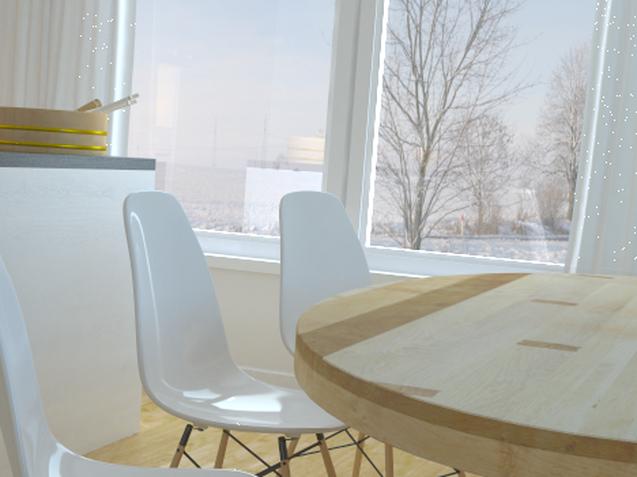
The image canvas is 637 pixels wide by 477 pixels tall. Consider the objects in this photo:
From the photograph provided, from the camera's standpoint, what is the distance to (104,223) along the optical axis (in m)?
3.77

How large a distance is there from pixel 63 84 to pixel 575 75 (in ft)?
7.07

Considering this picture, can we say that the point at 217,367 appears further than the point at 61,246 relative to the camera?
No

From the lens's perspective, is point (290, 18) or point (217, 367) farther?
point (290, 18)

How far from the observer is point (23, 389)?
183cm

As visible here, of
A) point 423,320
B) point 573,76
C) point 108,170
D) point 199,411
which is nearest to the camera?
point 423,320

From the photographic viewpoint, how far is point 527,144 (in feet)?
15.7

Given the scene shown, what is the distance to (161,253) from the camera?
8.48 ft

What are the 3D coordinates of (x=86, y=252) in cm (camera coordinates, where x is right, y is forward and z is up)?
(-72, 368, -4)

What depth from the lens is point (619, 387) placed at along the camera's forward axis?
1.58 m

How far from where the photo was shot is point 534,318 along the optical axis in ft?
7.38

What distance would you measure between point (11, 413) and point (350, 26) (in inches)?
144

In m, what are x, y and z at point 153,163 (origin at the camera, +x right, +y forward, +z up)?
(-0.56, 4.06, 0.25)

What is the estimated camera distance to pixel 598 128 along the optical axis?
4.51 metres

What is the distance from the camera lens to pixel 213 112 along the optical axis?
521 centimetres

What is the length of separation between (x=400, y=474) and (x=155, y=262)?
1608 mm

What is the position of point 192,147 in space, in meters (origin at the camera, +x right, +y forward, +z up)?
(-0.55, 5.25, 0.40)

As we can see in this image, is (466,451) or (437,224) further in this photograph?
(437,224)

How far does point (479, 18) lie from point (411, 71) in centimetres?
33

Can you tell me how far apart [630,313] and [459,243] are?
95.7 inches

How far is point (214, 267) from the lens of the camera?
5.09 m

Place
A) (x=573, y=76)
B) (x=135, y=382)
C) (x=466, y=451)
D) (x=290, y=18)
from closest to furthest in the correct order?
1. (x=466, y=451)
2. (x=135, y=382)
3. (x=573, y=76)
4. (x=290, y=18)

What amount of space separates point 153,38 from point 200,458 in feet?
7.15
